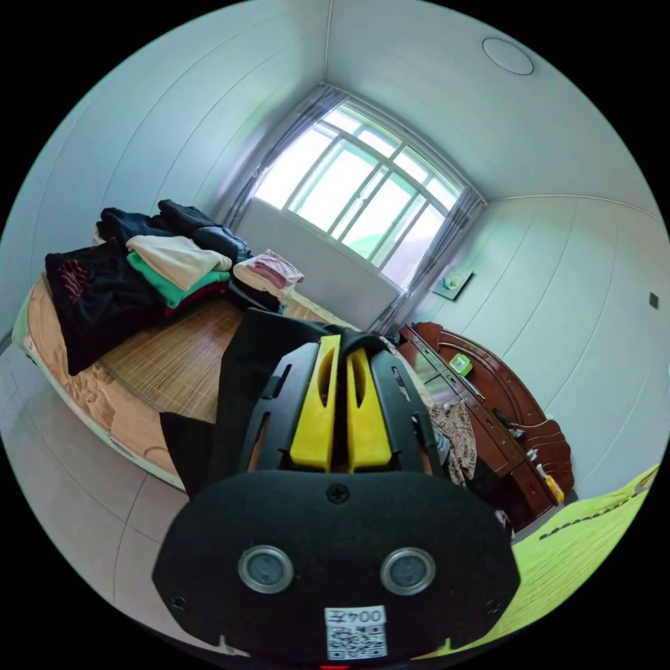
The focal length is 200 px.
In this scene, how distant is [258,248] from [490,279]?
3555 mm

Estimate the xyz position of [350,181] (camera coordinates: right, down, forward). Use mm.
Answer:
(172, -2617, 2594)

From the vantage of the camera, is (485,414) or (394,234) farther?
(394,234)

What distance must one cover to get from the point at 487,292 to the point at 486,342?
765 millimetres

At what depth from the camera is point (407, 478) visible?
0.049 m

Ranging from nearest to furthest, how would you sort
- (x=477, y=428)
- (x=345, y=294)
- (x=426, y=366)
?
1. (x=477, y=428)
2. (x=426, y=366)
3. (x=345, y=294)

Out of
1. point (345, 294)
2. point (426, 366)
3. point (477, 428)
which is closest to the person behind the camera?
point (477, 428)

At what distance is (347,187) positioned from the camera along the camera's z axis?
8.654 feet

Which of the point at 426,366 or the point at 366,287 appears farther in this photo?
the point at 366,287

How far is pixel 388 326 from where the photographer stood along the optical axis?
354.2 centimetres

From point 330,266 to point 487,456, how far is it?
3.193 m

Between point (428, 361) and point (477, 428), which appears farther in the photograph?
point (428, 361)

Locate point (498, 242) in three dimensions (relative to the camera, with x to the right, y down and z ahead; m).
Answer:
(2.482, -1.545, 2.221)

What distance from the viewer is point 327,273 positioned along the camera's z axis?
3.117 m

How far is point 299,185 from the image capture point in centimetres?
252.4

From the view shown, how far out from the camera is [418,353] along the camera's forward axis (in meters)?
2.597

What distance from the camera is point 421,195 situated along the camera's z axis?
2775mm

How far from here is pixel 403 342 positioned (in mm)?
3057

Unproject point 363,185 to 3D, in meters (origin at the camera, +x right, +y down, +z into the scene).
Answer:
(0.406, -2.589, 2.640)

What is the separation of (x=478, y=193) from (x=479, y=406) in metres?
3.894

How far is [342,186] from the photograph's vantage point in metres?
2.622

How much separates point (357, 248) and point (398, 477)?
346.5cm

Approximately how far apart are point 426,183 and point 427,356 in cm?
308.7
